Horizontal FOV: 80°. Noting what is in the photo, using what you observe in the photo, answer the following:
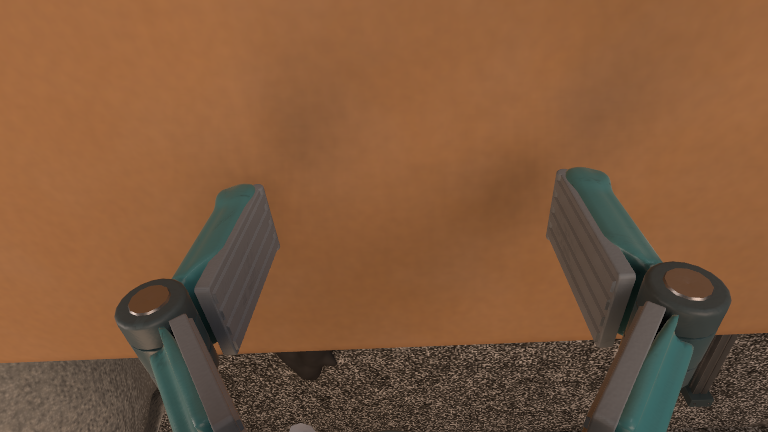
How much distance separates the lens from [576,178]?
122 mm

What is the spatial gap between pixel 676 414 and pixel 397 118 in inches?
76.94

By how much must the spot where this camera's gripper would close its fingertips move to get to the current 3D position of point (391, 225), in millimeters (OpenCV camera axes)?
(-4, 3, 39)

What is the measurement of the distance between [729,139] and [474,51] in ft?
0.297

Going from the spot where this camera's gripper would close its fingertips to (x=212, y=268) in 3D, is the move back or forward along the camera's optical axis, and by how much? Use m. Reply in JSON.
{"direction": "back", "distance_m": 0.030}

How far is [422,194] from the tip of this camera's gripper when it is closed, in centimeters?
3.2

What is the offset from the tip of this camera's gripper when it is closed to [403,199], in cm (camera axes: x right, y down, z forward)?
(0.0, -0.7, 3.2)

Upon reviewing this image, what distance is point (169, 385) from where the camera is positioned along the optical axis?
8.9 cm

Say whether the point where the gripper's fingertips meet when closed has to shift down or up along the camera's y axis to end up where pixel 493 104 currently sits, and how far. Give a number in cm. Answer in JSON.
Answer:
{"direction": "up", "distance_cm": 3.6}

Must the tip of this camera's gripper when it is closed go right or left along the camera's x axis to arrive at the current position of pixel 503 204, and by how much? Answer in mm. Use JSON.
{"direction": "right", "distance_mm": 37}

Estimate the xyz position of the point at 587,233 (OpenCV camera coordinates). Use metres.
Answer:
(0.049, 0.004, 0.109)

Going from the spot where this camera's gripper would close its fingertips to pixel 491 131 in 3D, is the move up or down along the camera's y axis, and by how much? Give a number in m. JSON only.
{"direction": "up", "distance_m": 0.029}

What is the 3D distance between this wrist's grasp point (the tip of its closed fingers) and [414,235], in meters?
0.043

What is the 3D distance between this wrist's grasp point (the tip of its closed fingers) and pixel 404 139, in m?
0.031

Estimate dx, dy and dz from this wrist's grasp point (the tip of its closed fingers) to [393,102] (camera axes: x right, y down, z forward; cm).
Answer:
(-0.4, -3.7, 0.9)

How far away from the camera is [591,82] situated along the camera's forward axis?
0.139 metres

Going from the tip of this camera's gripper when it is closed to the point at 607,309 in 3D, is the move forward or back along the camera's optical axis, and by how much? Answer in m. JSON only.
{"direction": "back", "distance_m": 0.035}

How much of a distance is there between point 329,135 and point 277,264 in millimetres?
65

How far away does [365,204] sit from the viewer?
0.170 meters

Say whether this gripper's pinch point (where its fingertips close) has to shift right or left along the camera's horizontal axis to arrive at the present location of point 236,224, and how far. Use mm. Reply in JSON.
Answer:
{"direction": "left", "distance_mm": 46}
